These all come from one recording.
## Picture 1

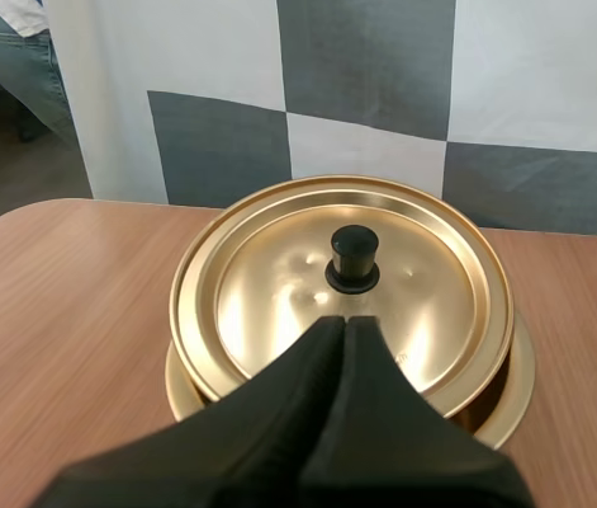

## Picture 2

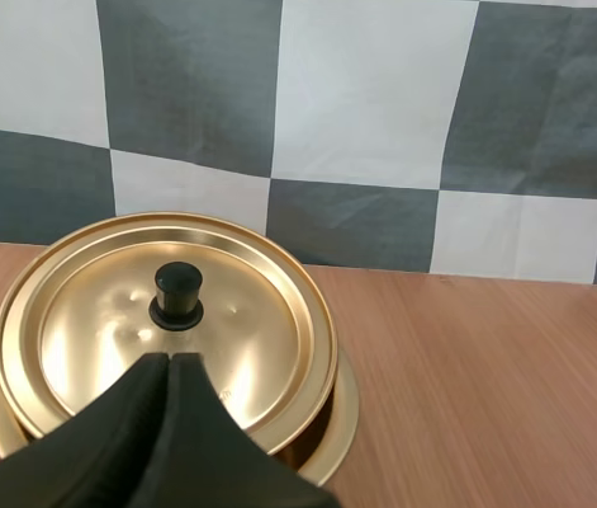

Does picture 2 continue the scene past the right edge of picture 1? yes
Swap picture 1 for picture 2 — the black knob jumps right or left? left
